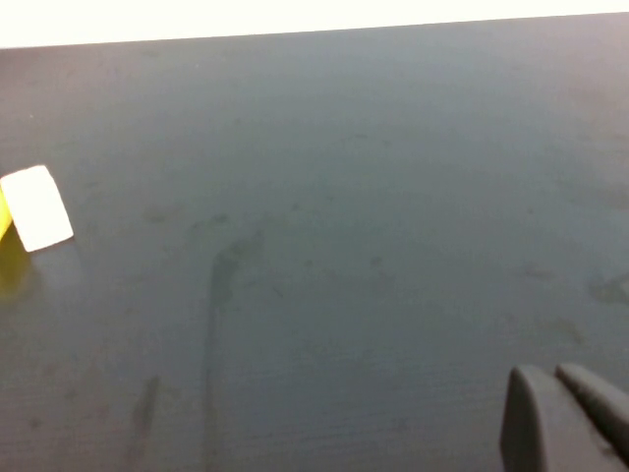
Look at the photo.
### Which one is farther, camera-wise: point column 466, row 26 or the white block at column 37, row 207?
Point column 466, row 26.

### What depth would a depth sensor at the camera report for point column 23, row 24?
0.582 m.

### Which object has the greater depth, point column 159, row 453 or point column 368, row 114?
Point column 368, row 114.

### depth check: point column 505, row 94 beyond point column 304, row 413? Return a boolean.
True

